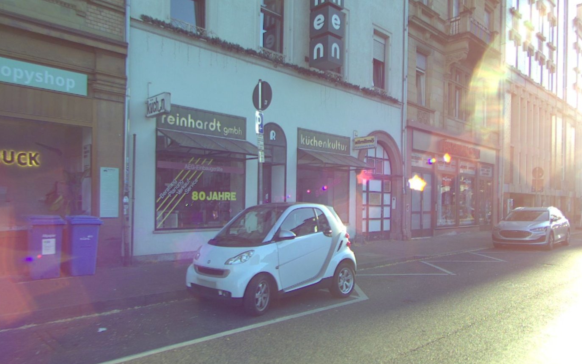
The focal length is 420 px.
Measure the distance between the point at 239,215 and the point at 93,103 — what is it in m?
3.90

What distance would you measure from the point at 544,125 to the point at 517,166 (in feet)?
19.8

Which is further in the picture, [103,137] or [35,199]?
[35,199]

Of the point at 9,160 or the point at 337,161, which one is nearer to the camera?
the point at 9,160

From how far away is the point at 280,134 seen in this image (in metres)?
12.5

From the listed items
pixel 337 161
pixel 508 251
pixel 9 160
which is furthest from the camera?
pixel 508 251

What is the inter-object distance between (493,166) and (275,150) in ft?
54.9

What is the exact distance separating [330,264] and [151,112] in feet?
16.3

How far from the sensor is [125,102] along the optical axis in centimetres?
866

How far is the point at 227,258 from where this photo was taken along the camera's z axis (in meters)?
5.83

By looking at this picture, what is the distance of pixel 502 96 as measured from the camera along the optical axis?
25244mm

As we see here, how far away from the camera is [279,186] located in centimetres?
1256

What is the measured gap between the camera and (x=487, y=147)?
2324 cm

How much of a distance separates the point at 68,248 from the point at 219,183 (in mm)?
10065

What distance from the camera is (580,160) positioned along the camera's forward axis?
37997mm

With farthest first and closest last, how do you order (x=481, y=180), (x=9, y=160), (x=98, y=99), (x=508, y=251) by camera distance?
1. (x=481, y=180)
2. (x=508, y=251)
3. (x=9, y=160)
4. (x=98, y=99)

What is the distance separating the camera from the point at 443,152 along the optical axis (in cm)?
1976

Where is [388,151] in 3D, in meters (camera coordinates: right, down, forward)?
(3.74, -1.13, 16.87)

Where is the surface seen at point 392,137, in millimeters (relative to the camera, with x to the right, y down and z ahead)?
(3799, -1602, 16577)

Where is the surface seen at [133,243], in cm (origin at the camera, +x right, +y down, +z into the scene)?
(-340, 126, 871)

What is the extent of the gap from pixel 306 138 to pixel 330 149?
3.96ft

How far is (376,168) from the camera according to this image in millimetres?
16160

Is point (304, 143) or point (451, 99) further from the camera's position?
point (451, 99)
